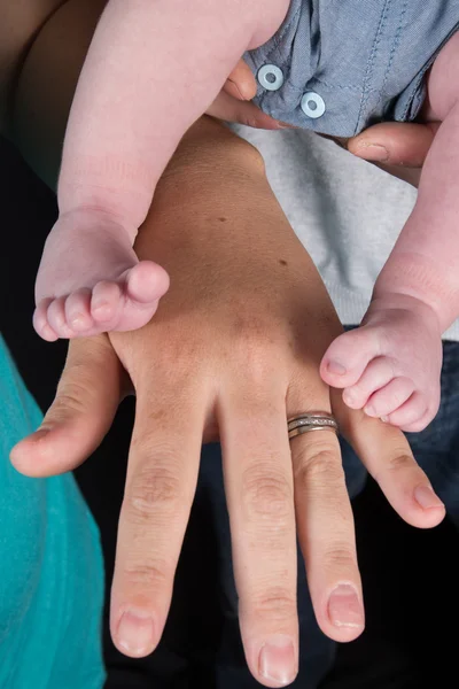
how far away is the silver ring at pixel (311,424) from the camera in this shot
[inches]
16.9 inches
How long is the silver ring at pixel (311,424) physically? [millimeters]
19 millimeters
